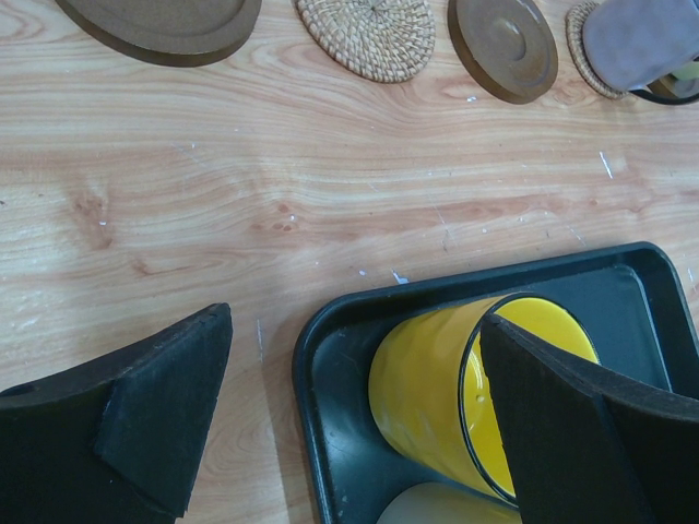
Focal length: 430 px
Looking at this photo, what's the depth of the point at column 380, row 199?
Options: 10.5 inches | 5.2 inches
10.5 inches
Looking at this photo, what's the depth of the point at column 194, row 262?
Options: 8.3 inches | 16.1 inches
8.3 inches
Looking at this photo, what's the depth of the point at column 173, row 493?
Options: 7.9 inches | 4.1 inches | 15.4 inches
4.1 inches
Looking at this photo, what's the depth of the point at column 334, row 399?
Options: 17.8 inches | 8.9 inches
8.9 inches
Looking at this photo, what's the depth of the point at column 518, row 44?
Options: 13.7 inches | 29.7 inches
13.7 inches
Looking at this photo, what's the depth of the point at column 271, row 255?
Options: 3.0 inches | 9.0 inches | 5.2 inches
9.0 inches
